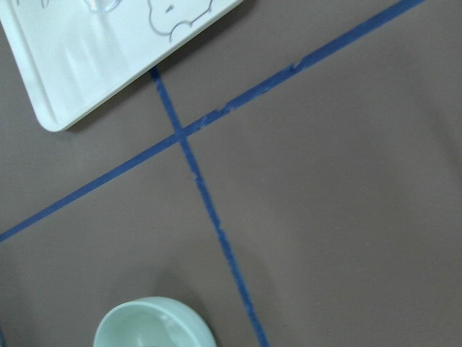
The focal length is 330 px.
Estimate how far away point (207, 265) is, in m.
0.347
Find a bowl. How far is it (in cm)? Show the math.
Position in the image: (154, 326)
Edge pixels: (101, 321), (204, 321)
Size in pixels = 204 − 101 = 103 px
Real size ≈ 10.7 cm
Distance = focal length × real size ÷ size in pixels = 330 × 10.7 ÷ 103 = 34.3 cm
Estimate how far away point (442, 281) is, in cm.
26.7
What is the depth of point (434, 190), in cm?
26.4
